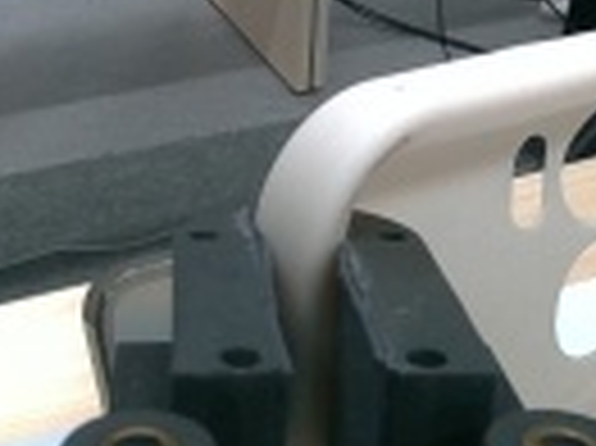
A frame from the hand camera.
> what is distance of pixel column 70, row 138 to the camera
(in metres) Answer in a sentence.
In this image, the depth of pixel column 70, row 138 is roughly 1.8 m.
> So how far away from us is pixel column 120, row 38 in this picture (metres)? Answer in a sentence.
Pixel column 120, row 38 is at a depth of 2.1 m.
> I'd like to know which is nearer the camera: pixel column 93, row 252 or pixel column 143, row 79. Answer in a sentence.
Of pixel column 93, row 252 and pixel column 143, row 79, the one in front from the camera's view is pixel column 93, row 252.
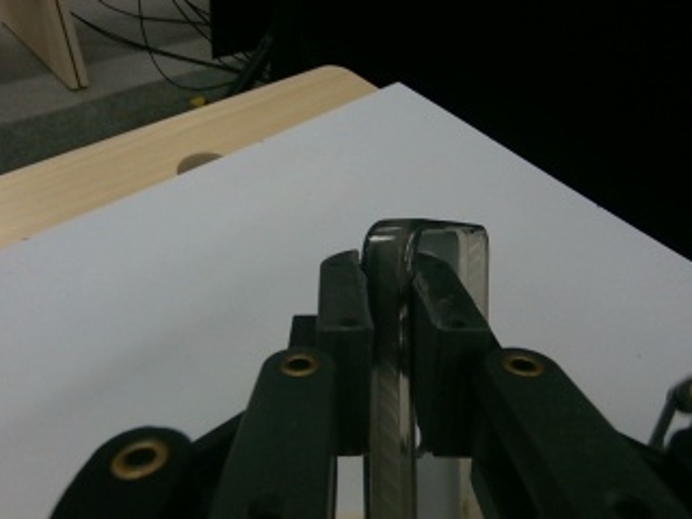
> what is distance of pixel column 381, row 130 to the camera
(in metres) Answer in a sentence.
In this image, the depth of pixel column 381, row 130 is roughly 0.5 m.
> So how far away from us is pixel column 33, row 152 in this picture (metres)? Answer in a sentence.
Pixel column 33, row 152 is at a depth of 1.3 m.
> I'd like to know which is nearer the camera: pixel column 208, row 258 or pixel column 280, row 388. Answer in a sentence.
Of pixel column 208, row 258 and pixel column 280, row 388, the one in front from the camera's view is pixel column 280, row 388.
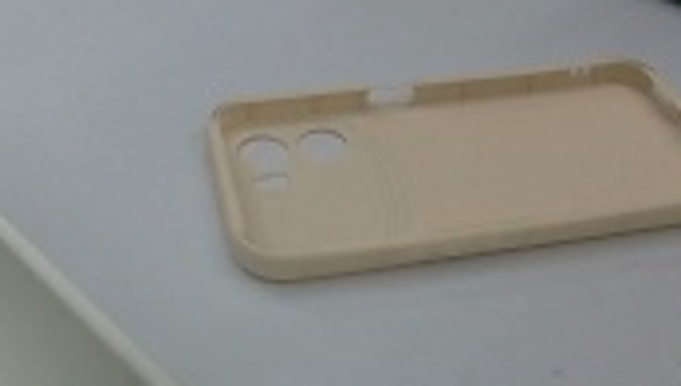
> what is distance of pixel column 596, row 222 to the camera
(in metres) Answer in a sentence.
In this image, the depth of pixel column 596, row 222 is roughly 0.3 m.
